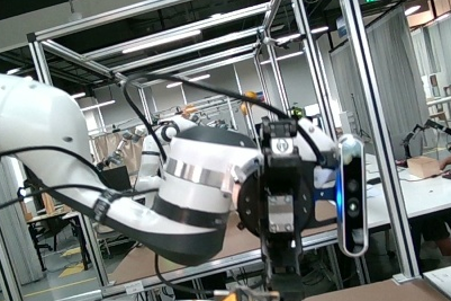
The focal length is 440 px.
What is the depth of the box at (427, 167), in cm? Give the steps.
Physical size: about 17.8 cm
Opposite edges: (408, 167), (439, 167)
Size in the image = 439 - 408 = 31 px
Distance = focal length * physical size / size in the image = 440 * 17.8 / 31 = 252.6 cm
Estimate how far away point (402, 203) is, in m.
1.24
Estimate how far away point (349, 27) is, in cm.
120.4
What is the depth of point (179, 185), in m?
0.52
